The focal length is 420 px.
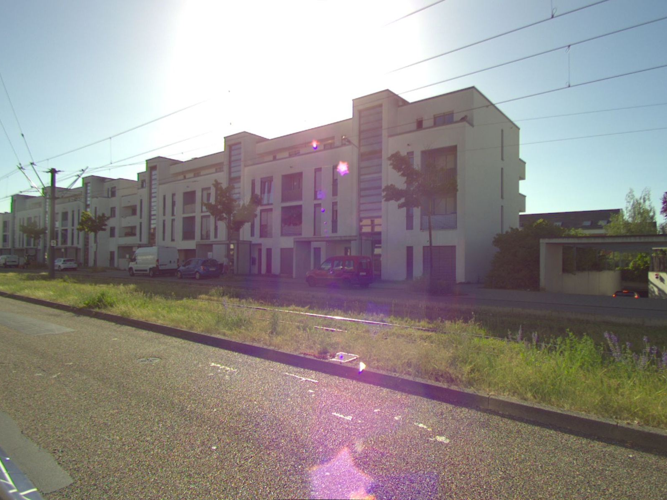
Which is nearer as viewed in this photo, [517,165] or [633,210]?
[517,165]

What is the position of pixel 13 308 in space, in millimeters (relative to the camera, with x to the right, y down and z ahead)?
(-9110, 1622, 11659)

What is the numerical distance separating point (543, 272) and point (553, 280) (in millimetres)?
1287

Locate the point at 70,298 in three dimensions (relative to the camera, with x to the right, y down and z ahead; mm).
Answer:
(-7704, 1387, 12006)

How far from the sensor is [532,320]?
10.3 m

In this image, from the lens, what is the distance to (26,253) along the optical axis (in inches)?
2610

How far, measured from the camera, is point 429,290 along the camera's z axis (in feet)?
62.0

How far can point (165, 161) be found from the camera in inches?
1941

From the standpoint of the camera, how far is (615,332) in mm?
8376

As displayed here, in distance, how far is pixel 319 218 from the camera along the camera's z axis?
3318 cm

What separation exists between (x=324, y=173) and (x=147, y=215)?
92.2ft

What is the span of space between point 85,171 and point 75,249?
3624cm

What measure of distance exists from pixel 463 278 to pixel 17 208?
8671cm

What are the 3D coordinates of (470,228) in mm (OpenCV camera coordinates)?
(8550, -1347, 26219)

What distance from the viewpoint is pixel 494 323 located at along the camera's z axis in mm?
9383

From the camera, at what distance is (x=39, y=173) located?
2712cm

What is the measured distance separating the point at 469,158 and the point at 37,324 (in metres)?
24.1

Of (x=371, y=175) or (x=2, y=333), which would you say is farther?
(x=371, y=175)

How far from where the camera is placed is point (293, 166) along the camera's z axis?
1374 inches

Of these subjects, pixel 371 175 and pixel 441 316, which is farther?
pixel 371 175

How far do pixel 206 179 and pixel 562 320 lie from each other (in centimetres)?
3805

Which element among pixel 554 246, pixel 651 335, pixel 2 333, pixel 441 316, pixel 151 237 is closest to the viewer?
pixel 2 333

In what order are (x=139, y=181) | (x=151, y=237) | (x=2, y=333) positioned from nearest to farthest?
(x=2, y=333)
(x=151, y=237)
(x=139, y=181)
